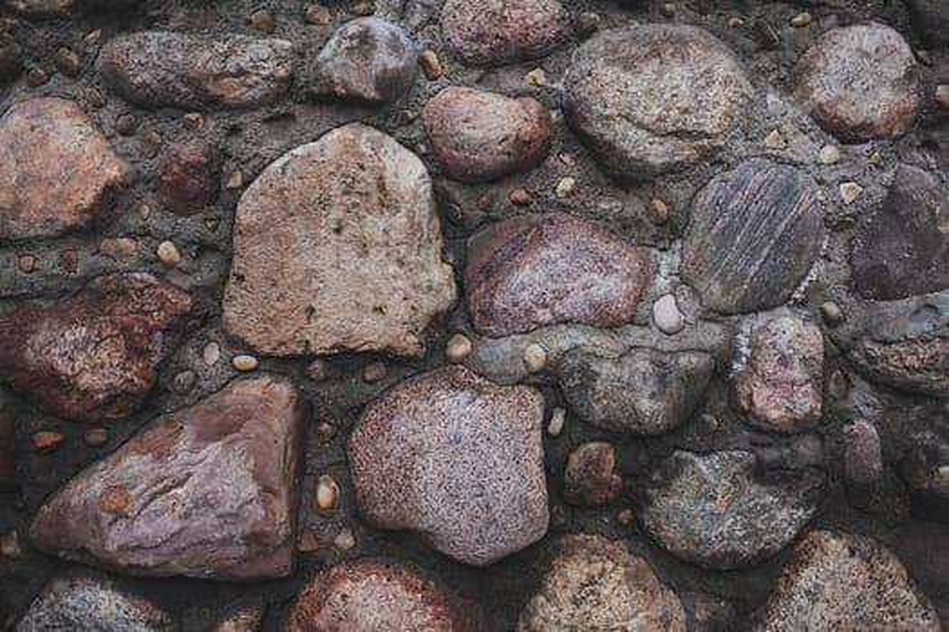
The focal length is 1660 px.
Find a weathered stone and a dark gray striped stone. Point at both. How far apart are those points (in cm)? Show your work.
Weathered stone: pixel (192, 493), depth: about 204.0 cm
Dark gray striped stone: pixel (752, 237), depth: about 208.5 cm
Difference in the image plane: about 76.4 cm
Depth difference = 208.5 - 204.0 = 4.5 cm
Straight-line distance = sqrt(difference in the image plane^2 + depth difference^2) = sqrt(76.4^2 + 4.5^2) = 76.5 cm
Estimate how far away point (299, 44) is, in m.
2.165
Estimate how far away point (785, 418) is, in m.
2.058
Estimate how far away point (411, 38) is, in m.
2.165
